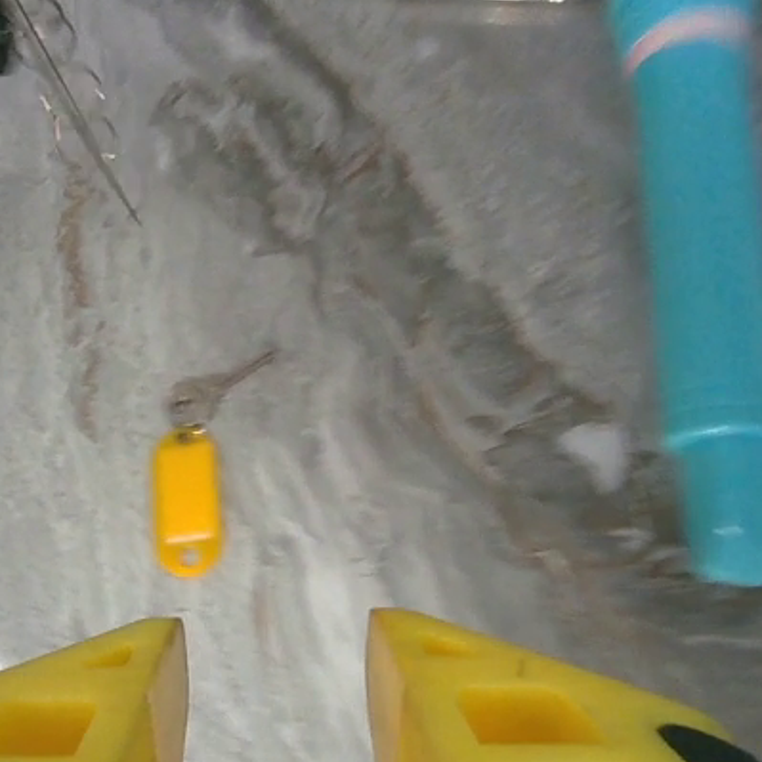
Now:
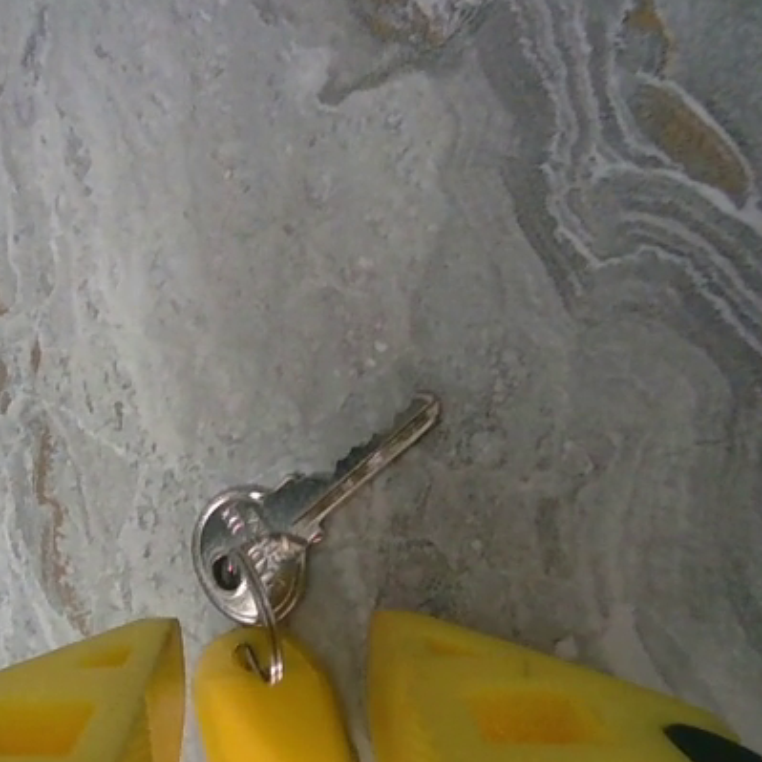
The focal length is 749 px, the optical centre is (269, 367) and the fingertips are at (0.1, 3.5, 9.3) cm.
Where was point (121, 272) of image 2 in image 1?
[155, 297]
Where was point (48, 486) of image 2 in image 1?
[91, 378]
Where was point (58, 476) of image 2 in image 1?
[98, 374]
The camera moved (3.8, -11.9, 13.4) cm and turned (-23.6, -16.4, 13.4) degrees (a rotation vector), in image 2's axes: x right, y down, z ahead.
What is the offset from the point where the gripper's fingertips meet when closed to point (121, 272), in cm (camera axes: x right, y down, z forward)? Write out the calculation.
Same point in image 1: (155, 297)
Lens distortion: small
With the camera's turn undone = (155, 297) rotated by (23.6, 16.4, -13.4) degrees = (317, -38)
Shift in y = -38 - 272 = -310 px
Pixels from centre = -38 - 367 = -405 px
Depth = (focal length * move down - pixels from centre * move ahead) / shift = (749 * (-11.9) - (-405) * 13.4) / (-310) = (-8913.1 - (-5427)) / (-310) = -3486.1 / (-310) = 11.2 cm
Right of the camera = (x - centre x) * depth / focal length = (121 - 269) * 11.2 / 749 = -2.2 cm
Down from the camera = (y - centre y) * depth / focal length = (272 - 367) * 11.2 / 749 = -1.4 cm
From the fingertips = (right, down, depth) - fingertips = (-2.2, -1.4, 11.2) - (0.1, 3.5, 9.3) = (-2.3, -4.9, 1.9) cm
Would the fingertips close on that exact spot? no
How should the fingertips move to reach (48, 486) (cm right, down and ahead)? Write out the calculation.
Same point in image 1: (91, 378)
Lens distortion: small
With the camera's turn undone = (91, 378) rotated by (23.6, 16.4, -13.4) degrees = (275, 77)
Shift in y = 77 - 486 = -409 px
Pixels from centre = 77 - 367 = -290 px
Depth = (focal length * move down - pixels from centre * move ahead) / shift = (749 * (-11.9) - (-290) * 13.4) / (-409) = (-8913.1 - (-3886)) / (-409) = -5027.1 / (-409) = 12.3 cm
Right of the camera = (x - centre x) * depth / focal length = (48 - 269) * 12.3 / 749 = -3.6 cm
Down from the camera = (y - centre y) * depth / focal length = (486 - 367) * 12.3 / 749 = 2.0 cm
From the fingertips = (right, down, depth) - fingertips = (-3.6, 2.0, 12.3) - (0.1, 3.5, 9.3) = (-3.7, -1.5, 3.0) cm
Would the fingertips close on that exact spot? no
